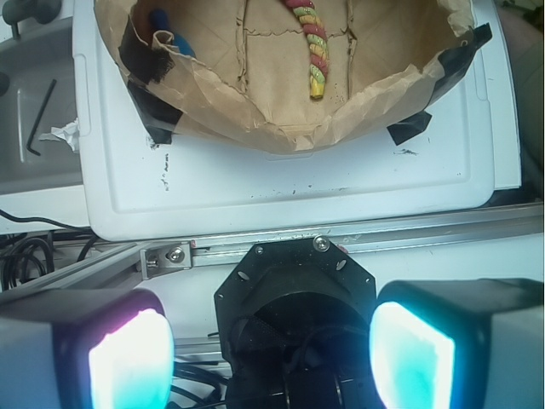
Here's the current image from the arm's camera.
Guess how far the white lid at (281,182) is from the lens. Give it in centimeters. 28.1 centimeters.
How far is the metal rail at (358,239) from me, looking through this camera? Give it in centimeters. It's about 27.9 centimeters away.
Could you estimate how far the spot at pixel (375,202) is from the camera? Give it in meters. Roughly 0.282 meters.
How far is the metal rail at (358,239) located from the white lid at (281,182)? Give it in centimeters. It's about 9.5 centimeters.
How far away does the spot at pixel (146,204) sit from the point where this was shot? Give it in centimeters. 27.7 centimeters.
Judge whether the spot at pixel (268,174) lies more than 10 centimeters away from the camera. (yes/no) Yes.
